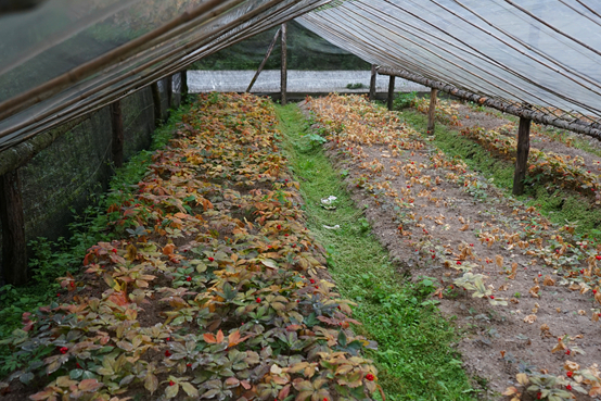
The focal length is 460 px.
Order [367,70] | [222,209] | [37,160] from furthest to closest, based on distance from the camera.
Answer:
[367,70] > [222,209] > [37,160]

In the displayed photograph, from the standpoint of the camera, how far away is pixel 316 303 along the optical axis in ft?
10.7

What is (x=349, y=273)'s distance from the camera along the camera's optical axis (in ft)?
15.1

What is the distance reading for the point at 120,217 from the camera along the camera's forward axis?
14.5ft

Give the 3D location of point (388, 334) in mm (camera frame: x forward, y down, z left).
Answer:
(3753, 1106, -735)

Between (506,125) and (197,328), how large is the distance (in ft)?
28.1

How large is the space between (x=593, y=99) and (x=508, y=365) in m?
3.00

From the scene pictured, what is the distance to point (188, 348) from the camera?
282 cm

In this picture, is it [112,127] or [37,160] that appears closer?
[37,160]

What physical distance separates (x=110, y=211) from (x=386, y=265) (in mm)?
2819

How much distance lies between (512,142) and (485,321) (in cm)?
535

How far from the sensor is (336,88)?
14.6 metres

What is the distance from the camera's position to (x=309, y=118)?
11.1 meters

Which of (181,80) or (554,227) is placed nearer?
(554,227)

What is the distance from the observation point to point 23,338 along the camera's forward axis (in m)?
2.76

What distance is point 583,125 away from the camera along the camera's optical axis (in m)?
5.34

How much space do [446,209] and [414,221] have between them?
0.89 meters

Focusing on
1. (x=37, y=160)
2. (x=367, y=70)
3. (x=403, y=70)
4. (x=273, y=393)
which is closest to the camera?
(x=273, y=393)

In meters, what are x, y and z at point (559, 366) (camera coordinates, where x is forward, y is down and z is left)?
(3.13, 1.18, -1.84)

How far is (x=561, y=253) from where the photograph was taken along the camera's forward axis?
15.5 feet

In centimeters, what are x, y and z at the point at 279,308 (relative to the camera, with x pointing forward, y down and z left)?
(319, 74, 14)

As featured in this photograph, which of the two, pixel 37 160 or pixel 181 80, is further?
pixel 181 80

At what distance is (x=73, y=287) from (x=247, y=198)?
2.16 meters
